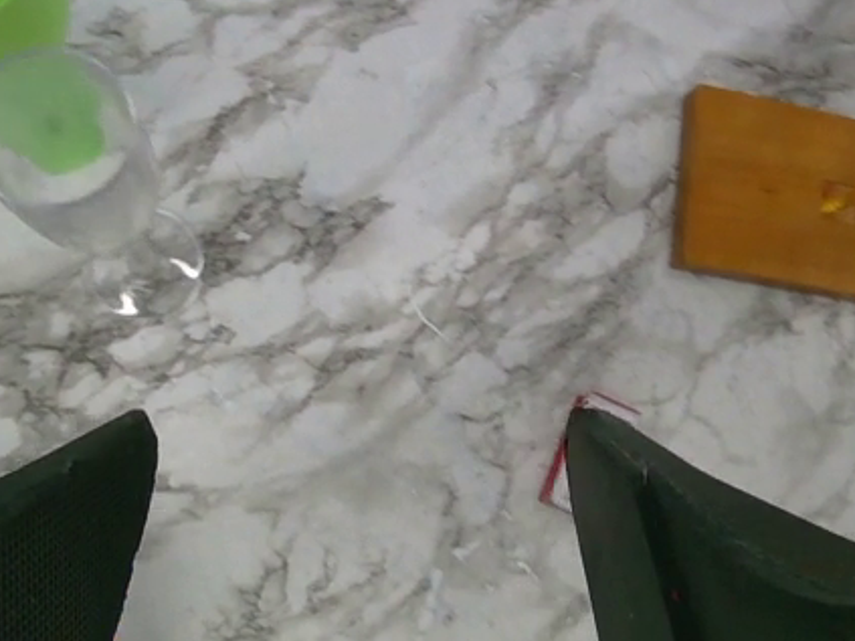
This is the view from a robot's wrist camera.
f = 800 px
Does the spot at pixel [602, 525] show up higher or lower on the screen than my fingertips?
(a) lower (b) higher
a
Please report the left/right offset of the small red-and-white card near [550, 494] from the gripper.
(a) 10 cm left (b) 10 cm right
b
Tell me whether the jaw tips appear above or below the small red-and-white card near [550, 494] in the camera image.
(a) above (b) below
a
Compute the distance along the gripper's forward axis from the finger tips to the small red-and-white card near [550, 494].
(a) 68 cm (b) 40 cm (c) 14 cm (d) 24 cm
c
